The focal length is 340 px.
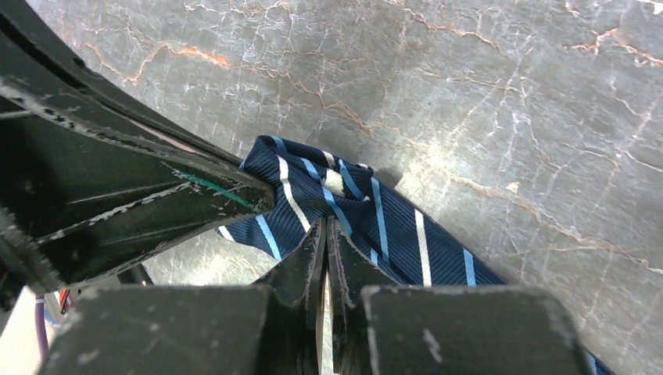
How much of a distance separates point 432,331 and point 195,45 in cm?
25.1

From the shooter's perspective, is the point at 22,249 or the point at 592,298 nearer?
the point at 22,249

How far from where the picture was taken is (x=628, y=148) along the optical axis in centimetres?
11.7

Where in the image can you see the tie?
(390, 234)

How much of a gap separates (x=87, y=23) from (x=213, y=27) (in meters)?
0.17

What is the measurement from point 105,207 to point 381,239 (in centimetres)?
10.9

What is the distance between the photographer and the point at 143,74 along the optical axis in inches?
10.31

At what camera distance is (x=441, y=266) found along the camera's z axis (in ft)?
0.47

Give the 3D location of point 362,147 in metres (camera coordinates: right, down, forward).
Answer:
(0.016, -0.021, 0.168)

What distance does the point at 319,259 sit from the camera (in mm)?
98

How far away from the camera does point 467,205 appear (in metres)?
0.14

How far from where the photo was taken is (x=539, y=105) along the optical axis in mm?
131

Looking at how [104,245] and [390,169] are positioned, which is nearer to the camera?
[104,245]

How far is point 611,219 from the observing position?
12.0 centimetres

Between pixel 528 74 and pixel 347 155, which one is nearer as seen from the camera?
pixel 528 74

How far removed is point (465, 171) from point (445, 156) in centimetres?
1.1

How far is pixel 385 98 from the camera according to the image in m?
0.16

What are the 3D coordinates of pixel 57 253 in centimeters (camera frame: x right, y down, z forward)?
(-8.9, 2.1, 11.0)
